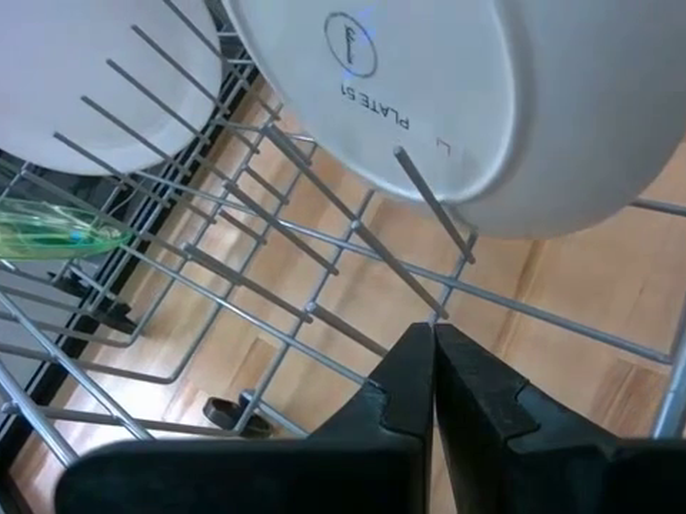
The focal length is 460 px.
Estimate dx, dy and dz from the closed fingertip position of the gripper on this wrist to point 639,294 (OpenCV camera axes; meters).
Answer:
(0.129, -0.001, 0.113)

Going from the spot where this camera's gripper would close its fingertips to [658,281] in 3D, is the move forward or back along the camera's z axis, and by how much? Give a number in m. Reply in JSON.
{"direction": "forward", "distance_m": 0.110}

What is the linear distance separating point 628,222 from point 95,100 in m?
0.387

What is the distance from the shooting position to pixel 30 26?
367 millimetres

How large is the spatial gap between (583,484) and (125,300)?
463mm

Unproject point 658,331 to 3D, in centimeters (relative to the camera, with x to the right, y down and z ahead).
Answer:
(15.3, 3.7, 20.9)

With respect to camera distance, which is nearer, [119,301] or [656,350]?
[656,350]

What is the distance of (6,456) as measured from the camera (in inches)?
16.53

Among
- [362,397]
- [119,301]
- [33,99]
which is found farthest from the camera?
[119,301]

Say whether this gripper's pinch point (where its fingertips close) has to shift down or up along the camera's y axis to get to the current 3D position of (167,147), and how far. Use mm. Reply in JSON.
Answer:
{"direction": "up", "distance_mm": 109}

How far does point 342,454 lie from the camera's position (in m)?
0.035

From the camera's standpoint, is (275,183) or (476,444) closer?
(476,444)

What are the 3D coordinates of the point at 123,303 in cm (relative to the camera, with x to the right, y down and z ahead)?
(-19.0, 4.1, 42.6)

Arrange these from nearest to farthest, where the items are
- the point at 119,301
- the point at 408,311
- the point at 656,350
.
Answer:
the point at 656,350 < the point at 408,311 < the point at 119,301

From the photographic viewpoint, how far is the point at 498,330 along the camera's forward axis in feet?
0.828

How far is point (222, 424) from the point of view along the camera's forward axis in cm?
28.4

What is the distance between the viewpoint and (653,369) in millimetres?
204

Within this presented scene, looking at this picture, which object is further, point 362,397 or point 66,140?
point 66,140

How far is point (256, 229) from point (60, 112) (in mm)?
167

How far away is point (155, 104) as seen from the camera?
1.286ft

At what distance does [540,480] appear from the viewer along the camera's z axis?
0.156 ft

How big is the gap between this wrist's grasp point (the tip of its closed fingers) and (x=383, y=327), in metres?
0.186

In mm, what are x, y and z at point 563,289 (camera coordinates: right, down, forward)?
(121, 18, 242)

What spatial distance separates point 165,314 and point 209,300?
5.0 cm

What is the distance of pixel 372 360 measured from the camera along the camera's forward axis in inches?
11.32

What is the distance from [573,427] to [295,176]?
1.160 feet

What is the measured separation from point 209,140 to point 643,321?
35.7cm
